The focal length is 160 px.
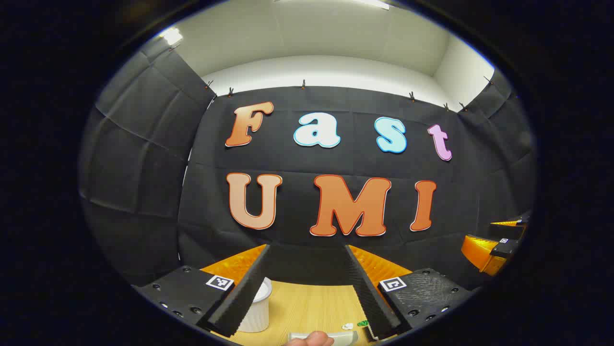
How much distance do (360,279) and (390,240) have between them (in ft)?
2.087

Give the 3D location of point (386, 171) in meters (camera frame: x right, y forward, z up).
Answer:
(0.358, 0.617, 0.028)

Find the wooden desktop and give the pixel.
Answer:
(312, 302)

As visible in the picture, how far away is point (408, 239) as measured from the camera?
20.79 inches

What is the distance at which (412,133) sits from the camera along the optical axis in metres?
0.615

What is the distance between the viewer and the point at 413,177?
57.4 cm

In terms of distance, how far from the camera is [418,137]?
1.978ft

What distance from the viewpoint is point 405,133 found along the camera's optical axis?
2.061 ft

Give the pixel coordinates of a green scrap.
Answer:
[363, 322]

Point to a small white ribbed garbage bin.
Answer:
(256, 309)

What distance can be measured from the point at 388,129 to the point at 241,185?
2.521ft

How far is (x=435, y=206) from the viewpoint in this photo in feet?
1.686

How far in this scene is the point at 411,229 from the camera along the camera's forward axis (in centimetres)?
52.9

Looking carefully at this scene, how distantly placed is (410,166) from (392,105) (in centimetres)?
42.0

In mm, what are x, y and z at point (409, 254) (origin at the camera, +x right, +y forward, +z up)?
(483, 509, -413)

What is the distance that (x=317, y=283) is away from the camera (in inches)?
21.71

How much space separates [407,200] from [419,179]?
12.2 centimetres
